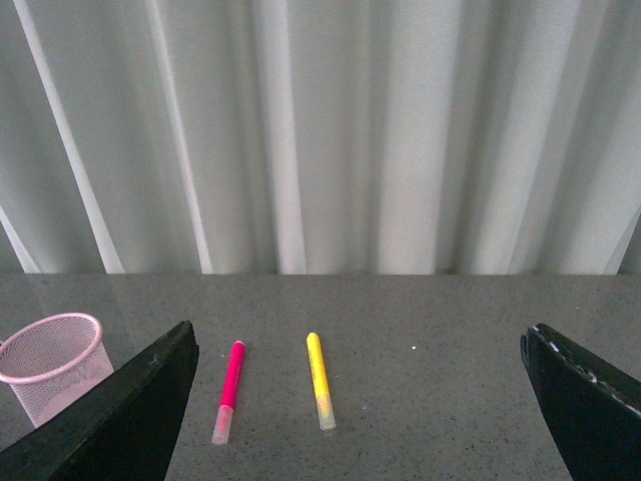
Question: the move, not forward, that aims the claw at the pink pen at [227, 400]? Roughly is fine.
Answer: left 108 mm, down 283 mm

Question: Approach-axis distance from fingertips to the pink pen at [227, 400], please. Roughly is fine.
Answer: 206 mm

